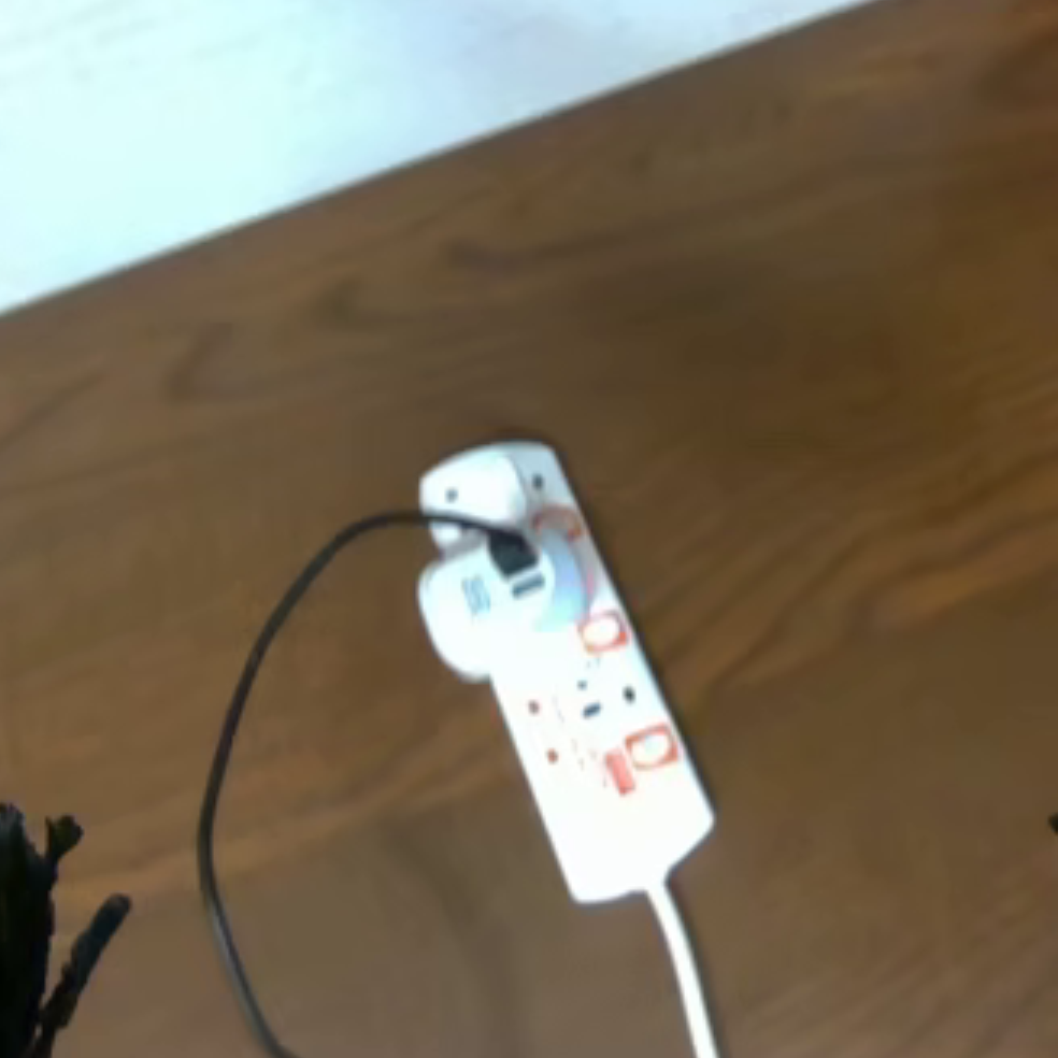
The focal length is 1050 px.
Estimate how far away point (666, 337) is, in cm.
55.9
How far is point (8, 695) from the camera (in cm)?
51.0
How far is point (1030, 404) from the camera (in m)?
0.524
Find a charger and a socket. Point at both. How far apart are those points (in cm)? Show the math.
Charger: pixel (508, 595), depth ≈ 44.3 cm
Socket: pixel (591, 730), depth ≈ 45.0 cm
Difference in the image plane ≈ 6.9 cm
Depth difference = 45.0 - 44.3 = 0.7 cm
Straight-line distance = √(difference in the image plane² + depth difference²) = √(6.9² + 0.7²) = 6.9 cm
